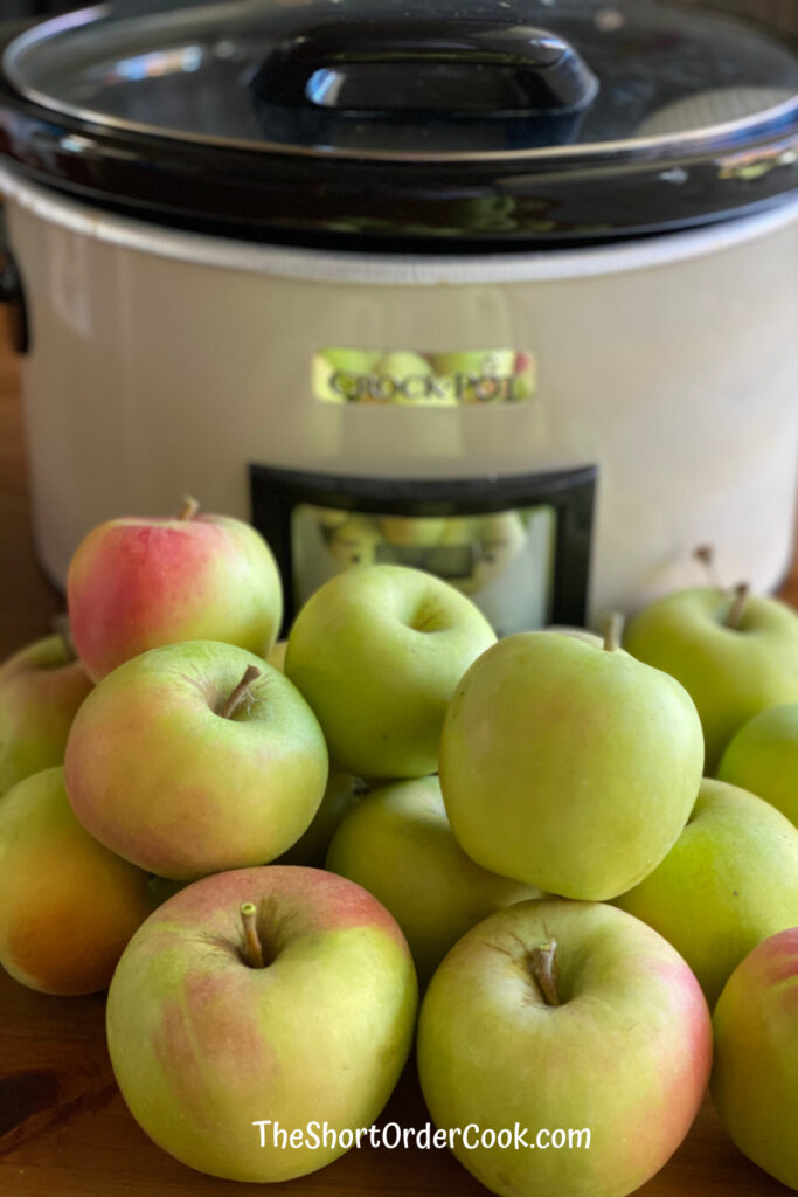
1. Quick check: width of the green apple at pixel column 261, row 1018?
Around 2.9 inches, I'd say.
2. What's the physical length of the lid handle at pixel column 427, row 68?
I make the lid handle at pixel column 427, row 68 about 4.2 inches.
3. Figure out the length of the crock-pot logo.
close to 2.9 inches
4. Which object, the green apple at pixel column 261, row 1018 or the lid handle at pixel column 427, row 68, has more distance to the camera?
The lid handle is the more distant one.
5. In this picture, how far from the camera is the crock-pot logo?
Maybe 26.5 inches.
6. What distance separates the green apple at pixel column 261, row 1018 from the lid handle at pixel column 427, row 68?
Roughly 12.5 inches.
